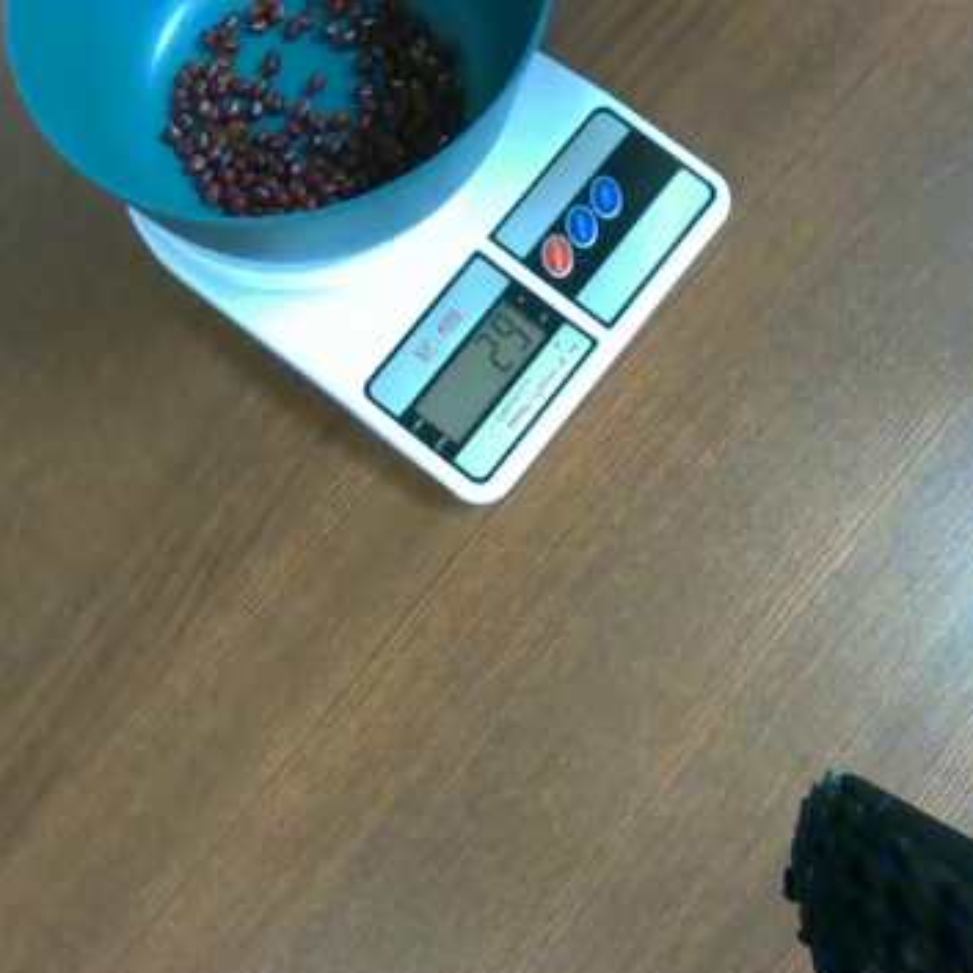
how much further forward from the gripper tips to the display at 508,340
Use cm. About 24.3 centimeters.
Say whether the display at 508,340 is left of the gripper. Nope
